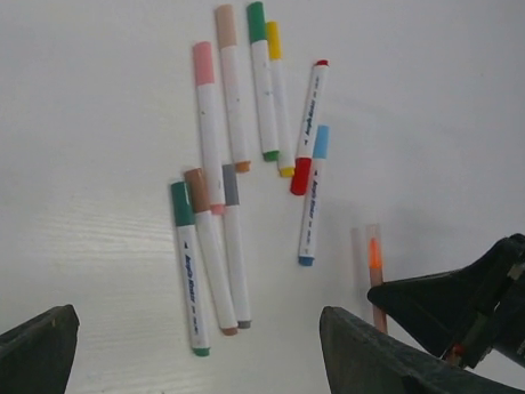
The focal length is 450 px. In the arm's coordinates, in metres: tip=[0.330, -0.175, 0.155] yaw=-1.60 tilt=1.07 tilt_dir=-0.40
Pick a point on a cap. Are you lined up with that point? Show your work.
Cap: at (224, 14)
Spot straight below the gripper: (73, 306)
Error right in the image ≈ 0.101 m
Error up in the image ≈ 0.211 m
Image right, in the arm's axes = (cos(yaw), sin(yaw)) = (cos(-1.60), sin(-1.60)) = (-0.029, -1.000)
Image up, in the arm's axes = (-sin(yaw), cos(yaw)) = (1.000, -0.029)
Move = error right × image right + error up × image up = 0.101 × (-0.029, -1.000) + 0.211 × (1.000, -0.029) = (0.208, -0.107) m
Target = tip + move = (0.330, -0.175) + (0.208, -0.107) = (0.538, -0.282) m
Distance to move = √(0.208² + (-0.107)²) = 0.234 m
Lined up (within 0.02 m)? 0.234 ≥ 0.02, so no
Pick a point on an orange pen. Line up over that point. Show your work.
Orange pen: at (373, 230)
Spot straight below the gripper: (73, 306)
Error right in the image ≈ 0.283 m
Error up in the image ≈ 0.067 m
Image right, in the arm's axes = (cos(yaw), sin(yaw)) = (cos(-1.60), sin(-1.60)) = (-0.029, -1.000)
Image up, in the arm's axes = (-sin(yaw), cos(yaw)) = (1.000, -0.029)
Move = error right × image right + error up × image up = 0.283 × (-0.029, -1.000) + 0.067 × (1.000, -0.029) = (0.059, -0.285) m
Target = tip + move = (0.330, -0.175) + (0.059, -0.285) = (0.389, -0.460) m
Distance to move = √(0.059² + (-0.285)²) = 0.291 m
Lined up before moving (within 0.02 m)? 0.291 ≥ 0.02, so no
